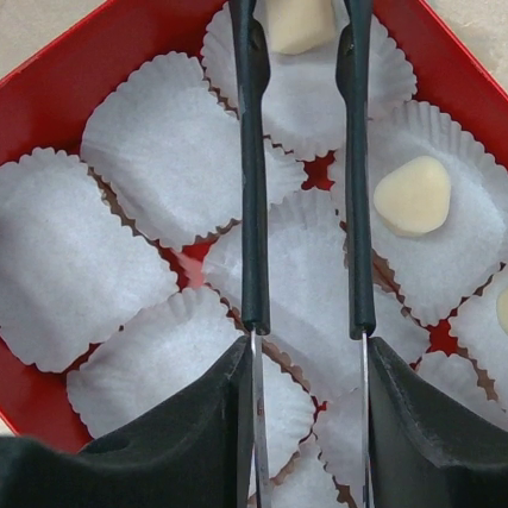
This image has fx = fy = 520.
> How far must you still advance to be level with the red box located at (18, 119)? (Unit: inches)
3.4
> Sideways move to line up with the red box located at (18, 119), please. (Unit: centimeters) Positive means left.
+10.9
